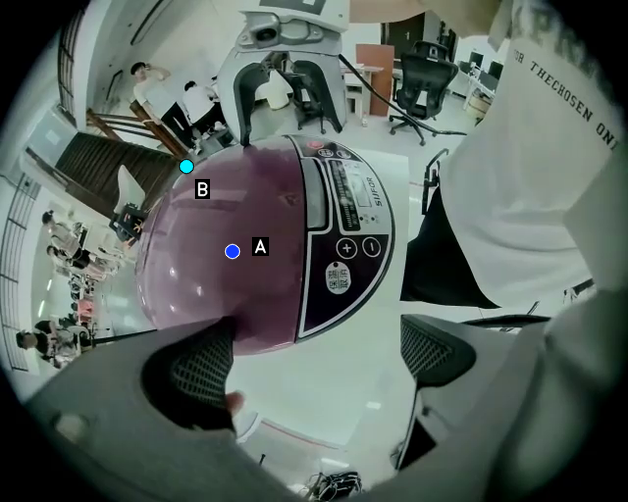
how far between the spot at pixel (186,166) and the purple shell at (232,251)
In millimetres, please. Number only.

2667

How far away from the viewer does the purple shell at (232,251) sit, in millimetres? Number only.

98

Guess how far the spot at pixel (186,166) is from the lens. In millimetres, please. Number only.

1606

